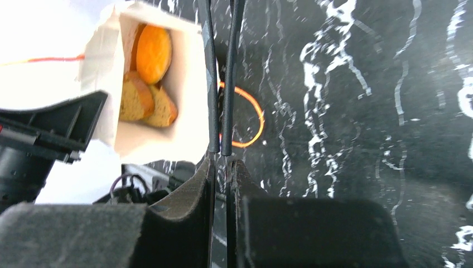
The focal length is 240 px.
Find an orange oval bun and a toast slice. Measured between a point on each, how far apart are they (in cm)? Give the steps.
Orange oval bun: pixel (153, 49), depth ~ 43.2 cm
Toast slice: pixel (136, 105), depth ~ 42.0 cm
Difference in the image plane ~ 10.5 cm
Depth difference = 43.2 - 42.0 = 1.2 cm
Total distance = sqrt(difference in the image plane**2 + depth difference**2) = sqrt(10.5**2 + 1.2**2) = 10.6 cm
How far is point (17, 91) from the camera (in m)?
0.562
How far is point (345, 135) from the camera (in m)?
0.245
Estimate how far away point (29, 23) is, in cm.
56.2
